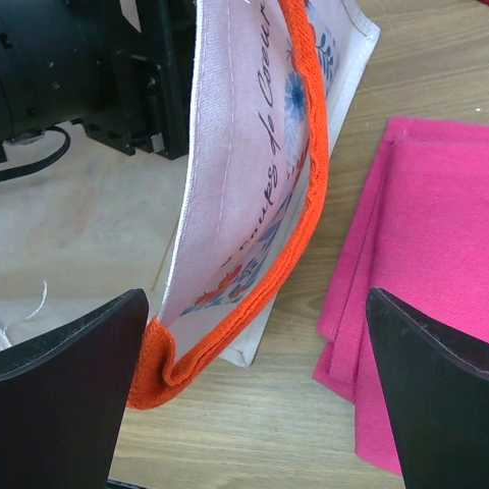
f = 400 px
If you cut the picture in two and binned the half with the part of the canvas bag located at column 42, row 247, which half, right or left, did you bin?
[A] right [B] left
-> [B] left
Should someone behind the camera, looking the same way, grab the canvas bag located at column 42, row 247 with their left or right hand if they want to reach across their body?
[A] right [B] left
-> [A] right
